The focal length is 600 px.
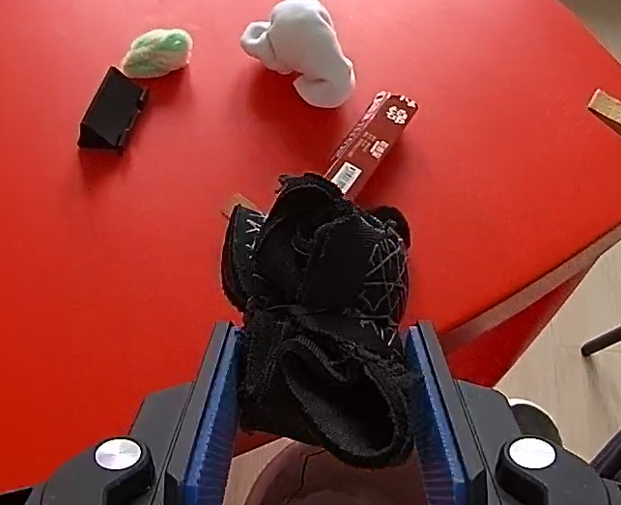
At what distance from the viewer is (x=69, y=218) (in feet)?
0.805

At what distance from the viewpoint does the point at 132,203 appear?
10.01 inches

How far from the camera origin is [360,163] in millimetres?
263

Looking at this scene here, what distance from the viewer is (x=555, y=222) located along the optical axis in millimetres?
278

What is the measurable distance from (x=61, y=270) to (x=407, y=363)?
0.563ft

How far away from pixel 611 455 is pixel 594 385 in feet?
1.340

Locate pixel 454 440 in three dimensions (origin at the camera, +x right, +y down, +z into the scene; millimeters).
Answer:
(21, 29, 85)

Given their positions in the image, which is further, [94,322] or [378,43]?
[378,43]

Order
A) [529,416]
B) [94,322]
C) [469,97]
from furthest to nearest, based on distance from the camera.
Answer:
[529,416] > [469,97] > [94,322]

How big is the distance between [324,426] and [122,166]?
19.9 centimetres

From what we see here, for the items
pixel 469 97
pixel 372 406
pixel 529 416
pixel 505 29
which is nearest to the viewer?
pixel 372 406

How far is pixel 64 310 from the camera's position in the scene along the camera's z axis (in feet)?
0.735

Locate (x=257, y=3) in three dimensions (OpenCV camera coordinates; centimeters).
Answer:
(-3.3, -15.1, 33.8)

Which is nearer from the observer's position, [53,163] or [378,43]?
[53,163]

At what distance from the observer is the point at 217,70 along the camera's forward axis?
30.4 cm

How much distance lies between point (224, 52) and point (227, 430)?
25.6 centimetres

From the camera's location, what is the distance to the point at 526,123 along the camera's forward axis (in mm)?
312

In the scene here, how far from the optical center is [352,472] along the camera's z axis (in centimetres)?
59.6

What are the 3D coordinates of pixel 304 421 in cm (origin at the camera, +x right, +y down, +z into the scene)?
(-0.1, 3.0, 10.3)

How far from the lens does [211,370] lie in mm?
102

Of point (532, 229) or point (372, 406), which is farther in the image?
point (532, 229)

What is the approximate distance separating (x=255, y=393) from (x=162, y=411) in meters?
0.018

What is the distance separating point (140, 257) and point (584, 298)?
761 millimetres
